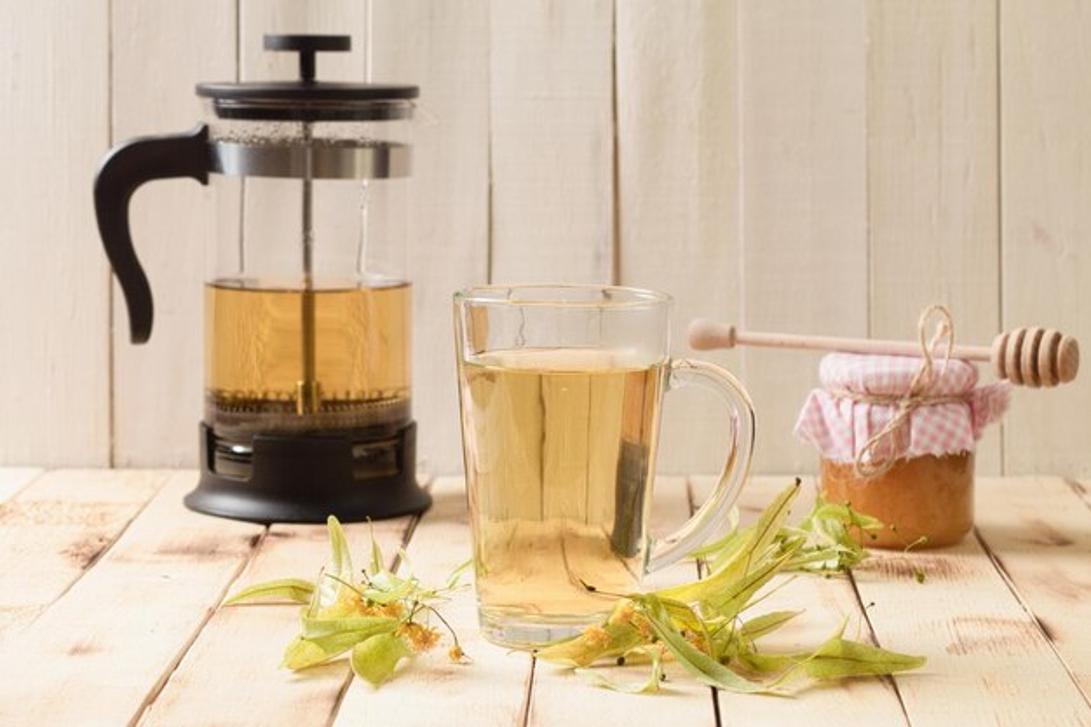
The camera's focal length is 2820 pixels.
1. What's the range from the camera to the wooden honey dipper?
1.16 m
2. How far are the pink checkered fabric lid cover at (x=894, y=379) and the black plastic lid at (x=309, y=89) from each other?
0.28 m
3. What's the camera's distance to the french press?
1.23 m
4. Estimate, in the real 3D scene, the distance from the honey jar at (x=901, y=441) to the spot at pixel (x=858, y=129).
0.21 m
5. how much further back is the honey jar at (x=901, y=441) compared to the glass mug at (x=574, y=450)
0.17 m
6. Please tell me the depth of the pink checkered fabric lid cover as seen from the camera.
1.17 m
